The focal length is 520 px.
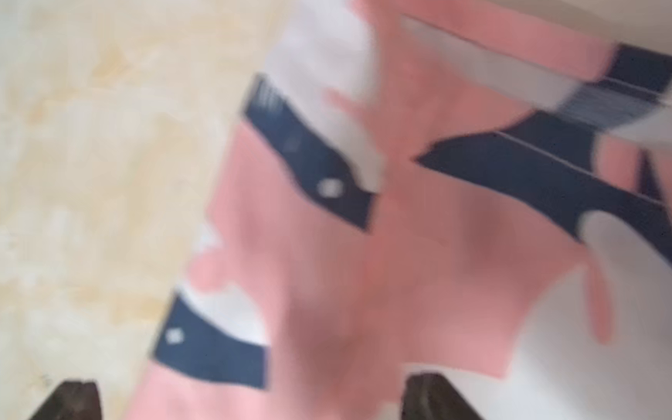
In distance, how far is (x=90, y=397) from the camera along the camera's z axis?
9.3 cm

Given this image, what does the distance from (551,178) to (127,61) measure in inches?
6.62

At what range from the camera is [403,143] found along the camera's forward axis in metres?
0.156

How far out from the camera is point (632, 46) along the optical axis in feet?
0.457

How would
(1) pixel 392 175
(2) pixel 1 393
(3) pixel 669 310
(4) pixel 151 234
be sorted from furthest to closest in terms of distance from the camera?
(2) pixel 1 393 > (4) pixel 151 234 > (1) pixel 392 175 > (3) pixel 669 310

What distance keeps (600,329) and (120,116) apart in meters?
0.177

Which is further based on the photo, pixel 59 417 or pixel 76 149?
pixel 76 149

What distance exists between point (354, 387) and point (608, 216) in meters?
0.075

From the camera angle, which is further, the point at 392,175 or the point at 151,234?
the point at 151,234

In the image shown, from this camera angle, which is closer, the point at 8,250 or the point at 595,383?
the point at 595,383

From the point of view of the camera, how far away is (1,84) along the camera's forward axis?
24.0cm

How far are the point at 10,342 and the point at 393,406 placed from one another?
0.171m

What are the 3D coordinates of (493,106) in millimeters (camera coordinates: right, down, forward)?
(42, -27, 150)

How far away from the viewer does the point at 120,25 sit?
215 mm

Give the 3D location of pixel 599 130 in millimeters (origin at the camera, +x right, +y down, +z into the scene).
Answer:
(63, -20, 141)

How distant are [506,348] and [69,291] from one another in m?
0.165

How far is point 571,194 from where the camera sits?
0.142m

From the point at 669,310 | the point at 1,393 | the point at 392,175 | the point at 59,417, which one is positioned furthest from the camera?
the point at 1,393

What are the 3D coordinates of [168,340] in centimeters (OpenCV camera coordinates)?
(-5.6, 4.0, 17.2)

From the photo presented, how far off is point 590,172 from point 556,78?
24mm

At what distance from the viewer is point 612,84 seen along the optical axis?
0.141 meters

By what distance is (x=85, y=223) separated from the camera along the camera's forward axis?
0.682 feet

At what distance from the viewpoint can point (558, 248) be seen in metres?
0.141
